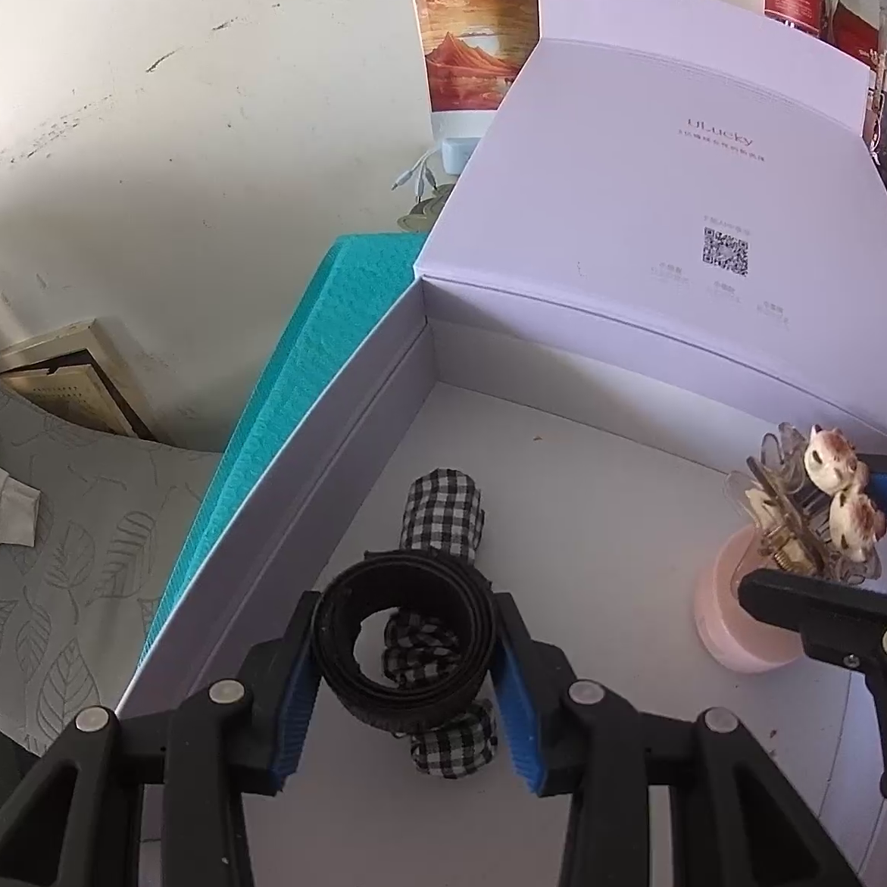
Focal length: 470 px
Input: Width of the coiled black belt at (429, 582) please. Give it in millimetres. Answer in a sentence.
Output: Measured across, the coiled black belt at (429, 582) comes to 41 millimetres.
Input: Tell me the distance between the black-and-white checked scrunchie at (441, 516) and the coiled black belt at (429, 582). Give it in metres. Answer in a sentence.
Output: The distance from the black-and-white checked scrunchie at (441, 516) to the coiled black belt at (429, 582) is 0.037 metres.
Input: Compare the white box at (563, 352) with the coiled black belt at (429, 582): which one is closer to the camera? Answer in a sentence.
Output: Of the white box at (563, 352) and the coiled black belt at (429, 582), the lower depth value goes to the coiled black belt.
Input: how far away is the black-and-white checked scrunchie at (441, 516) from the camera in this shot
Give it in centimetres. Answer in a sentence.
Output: The black-and-white checked scrunchie at (441, 516) is at a depth of 14.4 centimetres.
